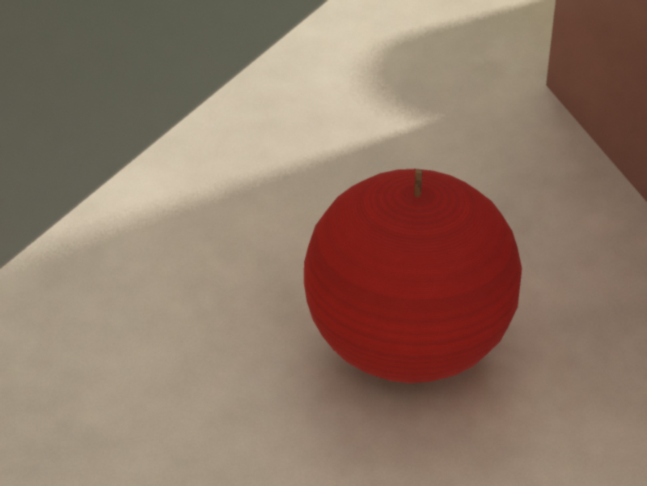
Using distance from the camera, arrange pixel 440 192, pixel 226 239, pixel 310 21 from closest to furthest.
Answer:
pixel 440 192 < pixel 226 239 < pixel 310 21

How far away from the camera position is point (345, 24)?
2.846ft

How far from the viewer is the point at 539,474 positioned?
2.083ft

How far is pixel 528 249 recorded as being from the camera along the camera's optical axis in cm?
73.4

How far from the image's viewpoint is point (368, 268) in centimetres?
62.7

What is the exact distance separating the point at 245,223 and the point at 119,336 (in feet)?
0.277

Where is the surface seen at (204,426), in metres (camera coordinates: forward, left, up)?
(0.650, 0.042, -0.065)

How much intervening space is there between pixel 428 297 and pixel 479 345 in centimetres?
3.0

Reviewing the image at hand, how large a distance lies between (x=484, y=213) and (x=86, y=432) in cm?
16.0

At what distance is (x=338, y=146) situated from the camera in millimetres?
788

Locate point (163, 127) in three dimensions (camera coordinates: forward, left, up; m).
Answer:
(2.360, 0.206, 0.149)

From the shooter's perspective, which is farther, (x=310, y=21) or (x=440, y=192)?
(x=310, y=21)

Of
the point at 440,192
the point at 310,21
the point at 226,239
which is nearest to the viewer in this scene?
the point at 440,192

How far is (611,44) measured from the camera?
2.497 ft

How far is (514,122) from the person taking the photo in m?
0.805

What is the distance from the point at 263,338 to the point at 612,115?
0.191m

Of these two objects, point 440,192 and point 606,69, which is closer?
point 440,192

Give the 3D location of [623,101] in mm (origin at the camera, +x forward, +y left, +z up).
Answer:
(762, -125, 59)

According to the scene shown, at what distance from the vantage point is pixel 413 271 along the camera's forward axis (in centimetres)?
62.3

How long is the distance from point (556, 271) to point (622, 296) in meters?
0.029

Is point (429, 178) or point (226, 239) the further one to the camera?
point (226, 239)

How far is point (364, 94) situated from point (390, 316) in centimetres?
21.5

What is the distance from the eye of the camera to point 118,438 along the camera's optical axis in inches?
25.38
